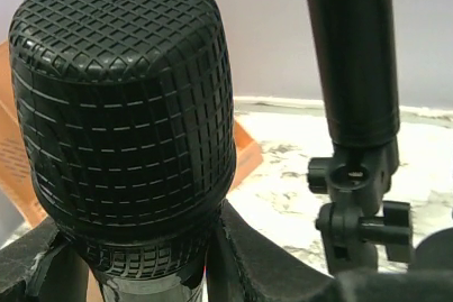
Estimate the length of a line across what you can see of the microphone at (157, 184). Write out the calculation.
Physical size ≈ 4.0 cm
Endpoints: (40, 201), (233, 174)
Size in pixels = sqrt((233 - 40)^2 + (201 - 174)^2) = 195 px
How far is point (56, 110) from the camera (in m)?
0.072
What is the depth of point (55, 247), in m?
0.095
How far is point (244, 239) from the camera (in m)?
0.097
